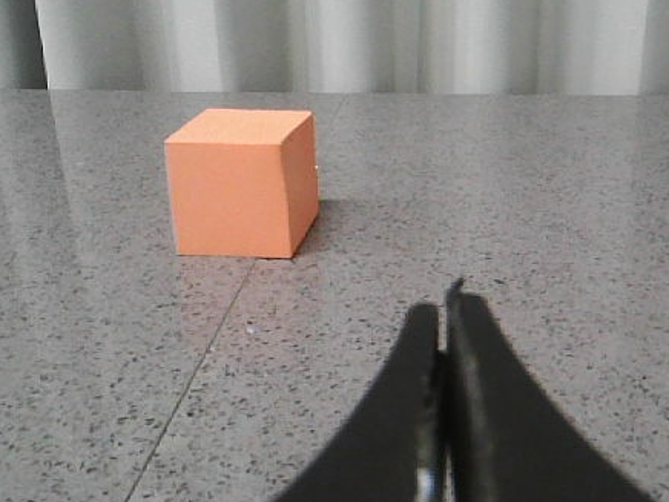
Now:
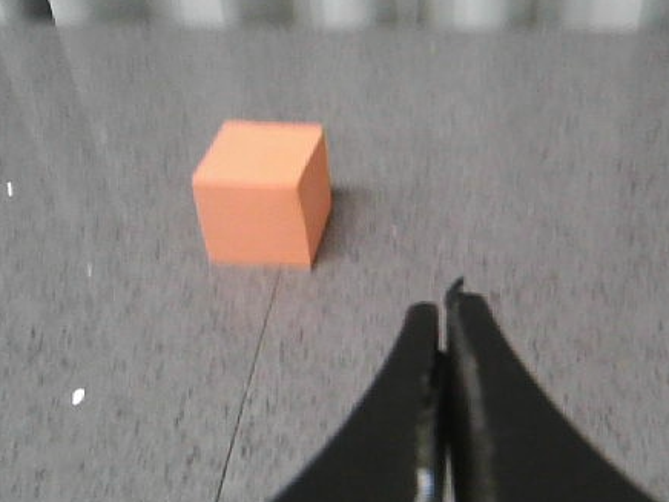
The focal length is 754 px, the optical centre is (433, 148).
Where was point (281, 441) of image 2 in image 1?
[239, 403]
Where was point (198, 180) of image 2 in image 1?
[171, 140]
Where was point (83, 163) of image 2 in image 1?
[52, 182]
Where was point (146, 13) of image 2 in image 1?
[143, 87]
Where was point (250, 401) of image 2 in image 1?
[206, 367]
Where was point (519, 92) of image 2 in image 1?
[521, 135]
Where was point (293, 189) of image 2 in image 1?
[276, 147]
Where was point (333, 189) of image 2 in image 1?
[321, 199]
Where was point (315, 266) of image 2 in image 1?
[296, 257]
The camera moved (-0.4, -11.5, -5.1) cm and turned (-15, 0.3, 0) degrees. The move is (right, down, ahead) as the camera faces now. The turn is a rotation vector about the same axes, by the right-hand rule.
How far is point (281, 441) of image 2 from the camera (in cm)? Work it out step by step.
In image 1: (239, 403)
Lens distortion: small
Without the rotation = (239, 403) rotated by (15, -0.3, 0) degrees = (245, 197)
Disparity in y = 197 - 441 = -244 px
Pixels from centre = 197 - 148 = 49 px
Depth = (focal length * move down - pixels from centre * move ahead) / disparity = (754 * (-11.5) - 49 * (-5.1)) / (-244) = (-8671 - (-249.9)) / (-244) = -8421.1 / (-244) = 34.5 cm
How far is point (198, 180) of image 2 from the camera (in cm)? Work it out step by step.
In image 1: (171, 140)
Lens distortion: small
Without the rotation = (171, 140) rotated by (15, -0.3, 0) degrees = (156, -63)
Disparity in y = -63 - 180 = -243 px
Pixels from centre = -63 - 148 = -211 px
Depth = (focal length * move down - pixels from centre * move ahead) / disparity = (754 * (-11.5) - (-211) * (-5.1)) / (-243) = (-8671 - 1076.1) / (-243) = -9747.1 / (-243) = 40.1 cm
